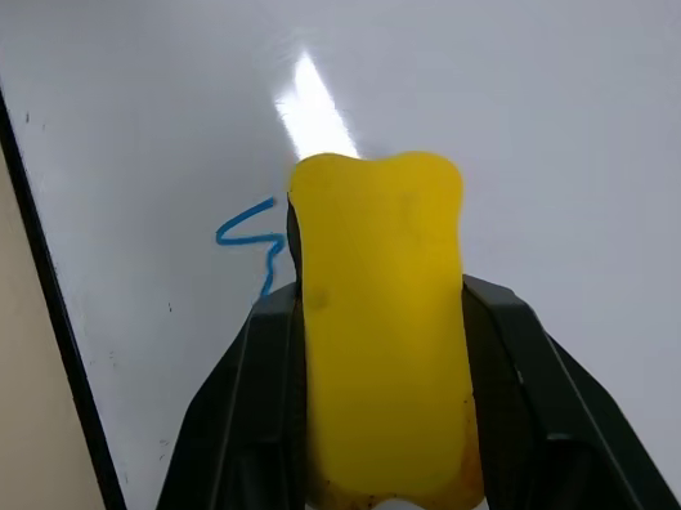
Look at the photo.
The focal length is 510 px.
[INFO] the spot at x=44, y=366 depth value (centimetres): 12.9
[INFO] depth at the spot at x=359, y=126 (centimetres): 14.3
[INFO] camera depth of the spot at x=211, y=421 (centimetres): 6.3
